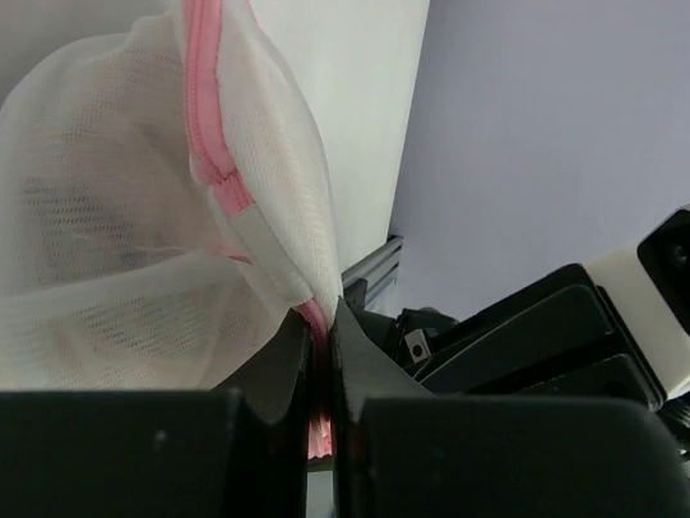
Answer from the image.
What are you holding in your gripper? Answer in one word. Bag
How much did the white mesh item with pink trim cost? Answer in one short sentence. I can't tell its price from the photo.
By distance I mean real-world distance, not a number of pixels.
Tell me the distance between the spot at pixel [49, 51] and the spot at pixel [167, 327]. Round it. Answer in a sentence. The real-world distance between the spot at pixel [49, 51] and the spot at pixel [167, 327] is approximately 0.10 m.
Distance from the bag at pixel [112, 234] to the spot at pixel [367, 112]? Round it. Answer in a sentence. The Euclidean distance from the spot at pixel [367, 112] to the bag at pixel [112, 234] measures 0.38 m.
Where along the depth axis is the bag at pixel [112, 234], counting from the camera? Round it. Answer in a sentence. The range from the camera to the bag at pixel [112, 234] is 0.16 m.
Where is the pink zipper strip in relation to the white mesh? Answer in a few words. On the white mesh
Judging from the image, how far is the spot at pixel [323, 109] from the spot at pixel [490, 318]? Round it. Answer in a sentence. A straight line from the spot at pixel [323, 109] to the spot at pixel [490, 318] would be 0.23 m long.
